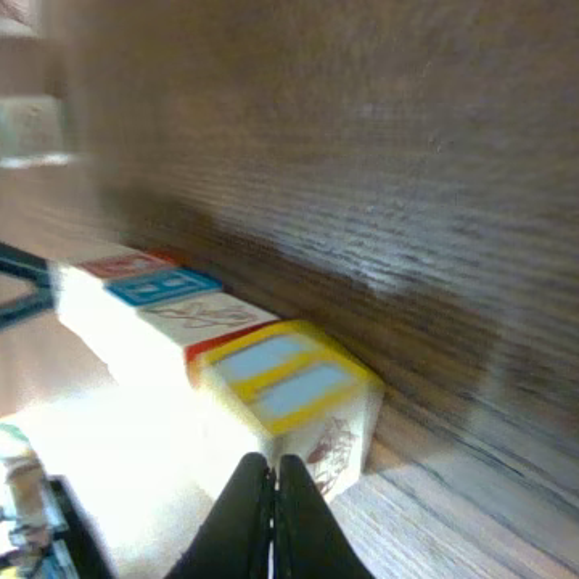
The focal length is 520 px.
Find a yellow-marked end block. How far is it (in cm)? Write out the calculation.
Position in the image: (290, 393)
Edge pixels: (200, 410), (377, 410)
Size in the image = 377 − 200 = 177 px
Physical size ≈ 3.8 cm
Distance = focal length × physical size / size in the image = 520 × 3.8 / 177 = 11.2 cm
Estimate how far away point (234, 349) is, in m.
0.12
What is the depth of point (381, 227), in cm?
10.2
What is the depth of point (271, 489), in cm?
8.4
